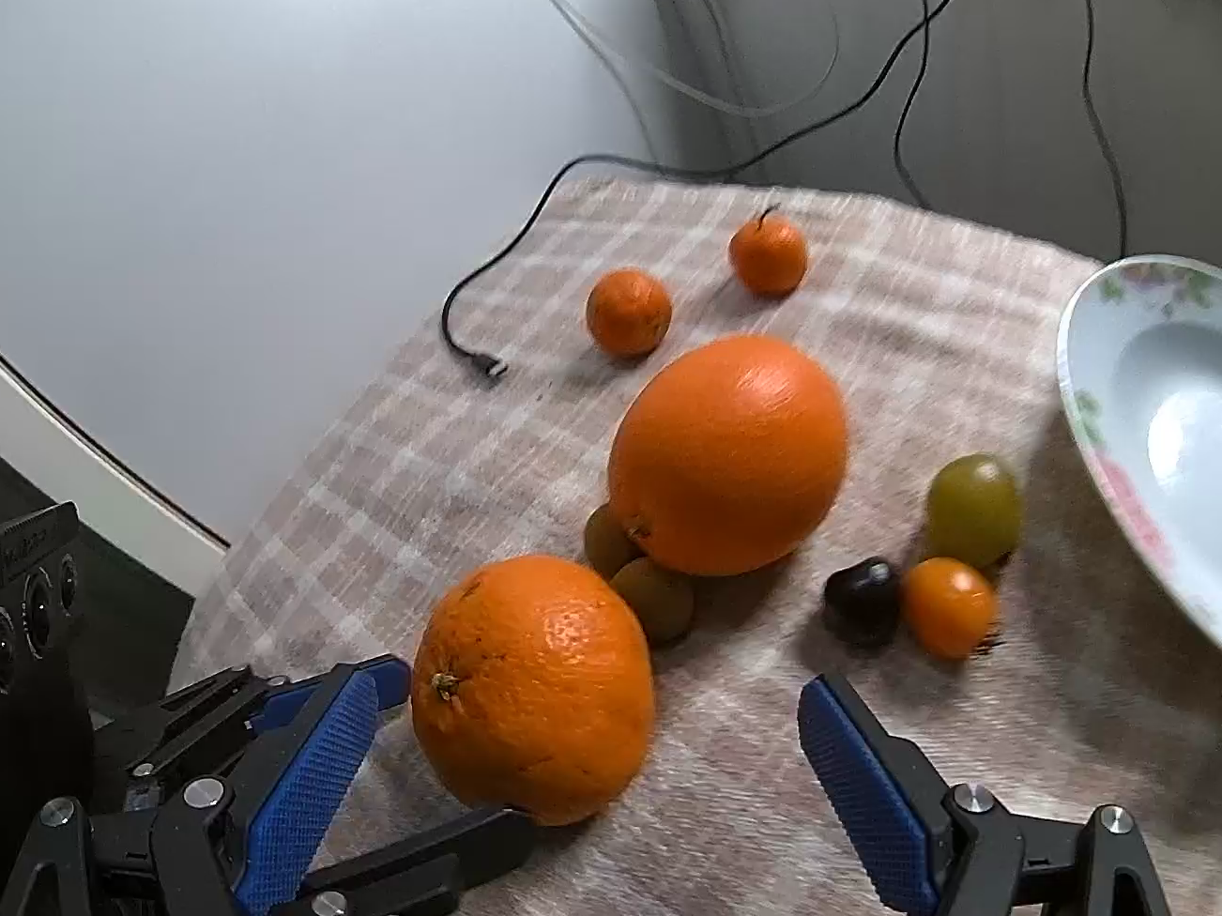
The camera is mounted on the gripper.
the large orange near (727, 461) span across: 6.8 centimetres
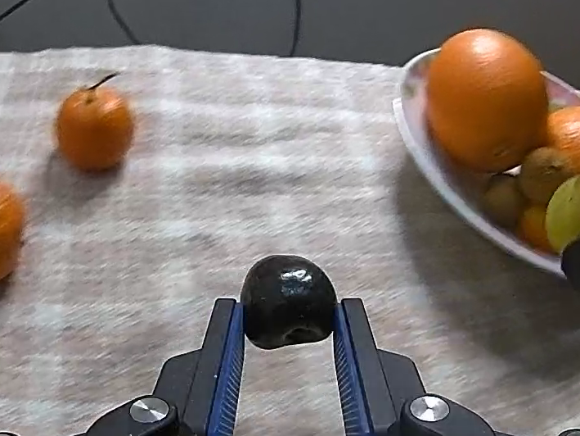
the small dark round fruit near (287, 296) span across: 2.3 centimetres
